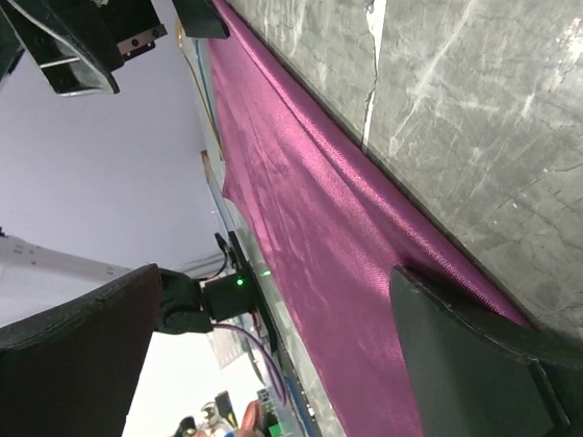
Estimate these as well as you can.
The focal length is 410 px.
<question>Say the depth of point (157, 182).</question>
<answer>approximately 78.6 centimeters</answer>
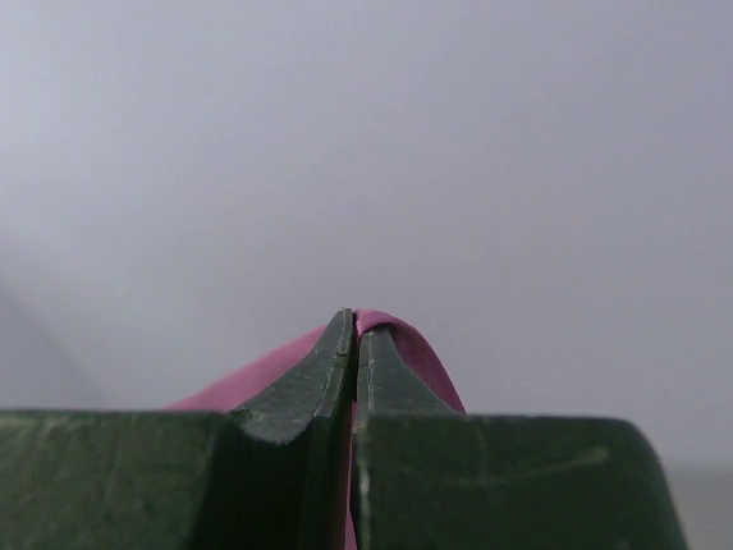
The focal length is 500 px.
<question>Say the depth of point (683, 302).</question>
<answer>approximately 35.0 centimeters</answer>
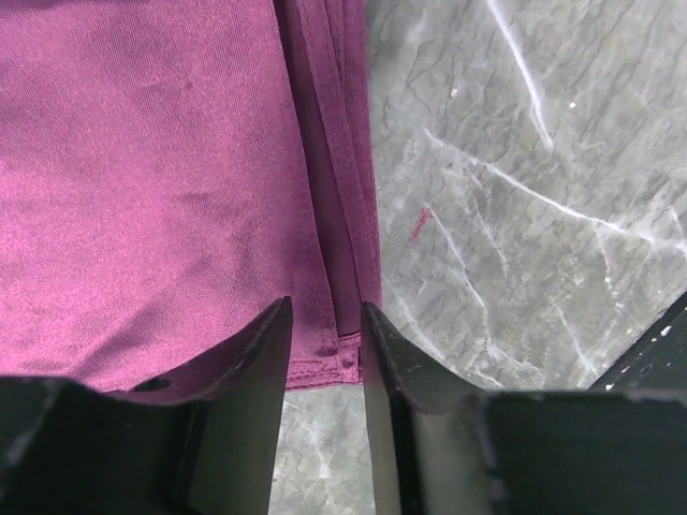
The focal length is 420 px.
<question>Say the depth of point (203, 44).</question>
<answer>approximately 12.6 centimeters</answer>
